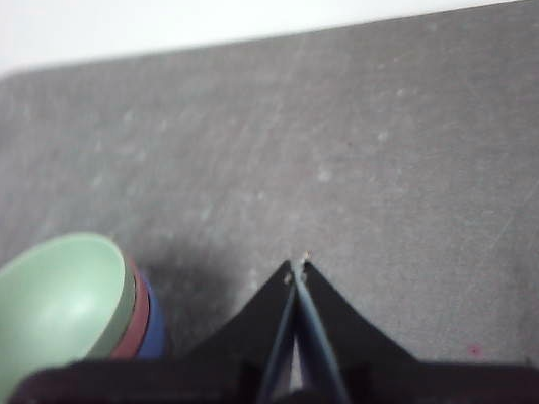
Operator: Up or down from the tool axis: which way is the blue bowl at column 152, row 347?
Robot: down
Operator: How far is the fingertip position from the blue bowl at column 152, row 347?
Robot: about 10.7 in
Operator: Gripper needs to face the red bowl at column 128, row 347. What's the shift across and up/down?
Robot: left: 4.8 in, then down: 6.2 in
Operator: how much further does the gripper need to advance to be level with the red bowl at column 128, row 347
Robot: about 5.9 in
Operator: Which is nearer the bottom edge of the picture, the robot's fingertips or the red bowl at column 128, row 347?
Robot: the red bowl at column 128, row 347
